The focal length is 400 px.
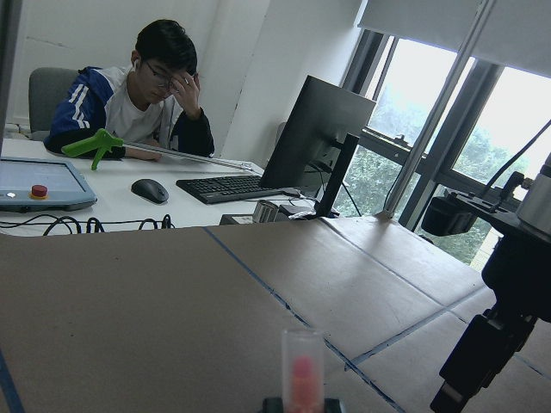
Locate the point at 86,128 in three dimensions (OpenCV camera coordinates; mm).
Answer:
(-560, -237, 1183)

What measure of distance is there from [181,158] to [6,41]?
107.4cm

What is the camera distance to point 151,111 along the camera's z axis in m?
1.433

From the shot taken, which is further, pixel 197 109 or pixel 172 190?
pixel 197 109

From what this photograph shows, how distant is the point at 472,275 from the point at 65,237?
106.0 centimetres

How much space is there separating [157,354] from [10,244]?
27.2cm

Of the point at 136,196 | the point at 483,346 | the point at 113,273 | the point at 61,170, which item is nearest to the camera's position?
the point at 483,346

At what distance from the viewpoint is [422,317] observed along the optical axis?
80.4cm

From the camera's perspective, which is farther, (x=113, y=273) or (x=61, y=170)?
(x=61, y=170)

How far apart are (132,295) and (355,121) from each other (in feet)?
3.166

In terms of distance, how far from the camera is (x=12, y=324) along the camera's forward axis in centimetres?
43.6

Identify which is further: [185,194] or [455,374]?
[185,194]

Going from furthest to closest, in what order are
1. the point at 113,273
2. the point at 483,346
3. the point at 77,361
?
the point at 113,273 → the point at 77,361 → the point at 483,346

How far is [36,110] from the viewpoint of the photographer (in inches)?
59.07

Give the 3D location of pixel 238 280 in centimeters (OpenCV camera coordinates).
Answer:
(-6.3, 12.3, 68.4)

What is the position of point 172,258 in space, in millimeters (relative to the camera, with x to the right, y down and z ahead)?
(-174, 84, 674)

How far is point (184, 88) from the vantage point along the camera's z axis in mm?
1281

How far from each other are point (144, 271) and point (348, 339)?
1.109 ft

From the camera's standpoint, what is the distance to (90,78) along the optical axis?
1295 millimetres

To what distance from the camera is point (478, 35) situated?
3.819 feet

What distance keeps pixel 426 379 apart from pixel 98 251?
0.543 meters

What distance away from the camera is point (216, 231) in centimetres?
83.1

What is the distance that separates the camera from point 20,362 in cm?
39.8
